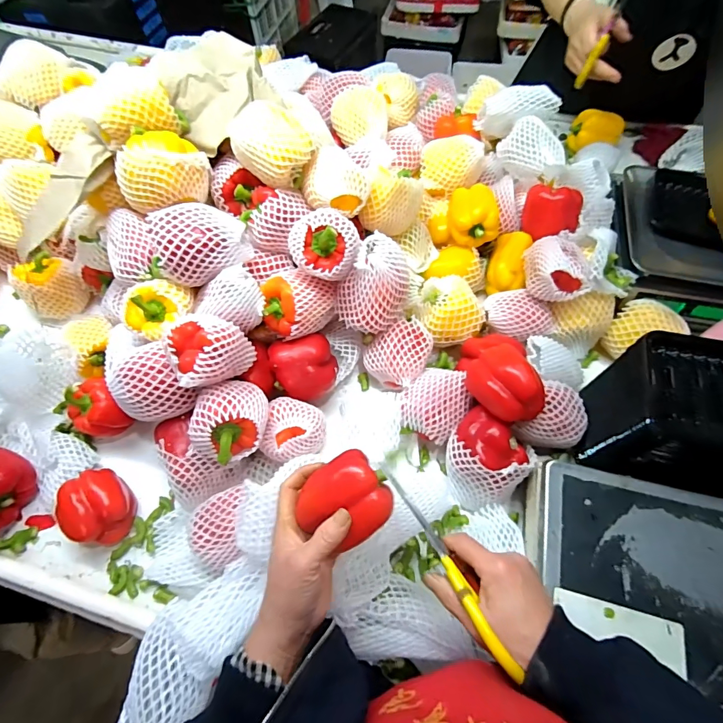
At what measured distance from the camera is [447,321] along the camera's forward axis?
0.596m

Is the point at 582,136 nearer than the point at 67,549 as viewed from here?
No

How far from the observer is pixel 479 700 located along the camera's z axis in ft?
0.964

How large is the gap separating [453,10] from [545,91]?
204.9 cm

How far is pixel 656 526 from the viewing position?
443mm

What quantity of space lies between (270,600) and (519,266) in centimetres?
57.7

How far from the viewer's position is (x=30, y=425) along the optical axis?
0.563 meters

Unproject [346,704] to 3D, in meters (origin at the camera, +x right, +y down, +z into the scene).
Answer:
(-0.011, 0.243, 0.282)

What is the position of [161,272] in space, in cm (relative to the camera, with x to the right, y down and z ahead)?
(-25.7, -11.5, 51.0)

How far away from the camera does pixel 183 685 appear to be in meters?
0.417

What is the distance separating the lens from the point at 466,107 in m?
0.773

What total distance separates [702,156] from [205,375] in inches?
38.64

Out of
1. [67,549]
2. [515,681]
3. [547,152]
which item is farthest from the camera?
[547,152]

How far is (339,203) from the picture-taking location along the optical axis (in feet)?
1.813

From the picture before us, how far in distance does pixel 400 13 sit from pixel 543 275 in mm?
2373

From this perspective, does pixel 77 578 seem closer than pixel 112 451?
Yes

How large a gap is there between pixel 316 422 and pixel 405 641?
0.869 feet

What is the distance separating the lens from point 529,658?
318mm

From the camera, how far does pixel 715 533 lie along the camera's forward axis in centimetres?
44.1

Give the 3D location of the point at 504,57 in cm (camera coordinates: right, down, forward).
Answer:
(75.3, -160.2, 209.8)

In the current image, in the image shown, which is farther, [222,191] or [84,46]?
[84,46]

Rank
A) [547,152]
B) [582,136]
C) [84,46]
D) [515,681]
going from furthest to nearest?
[84,46] > [582,136] > [547,152] > [515,681]

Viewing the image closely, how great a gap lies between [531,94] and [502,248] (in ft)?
0.802
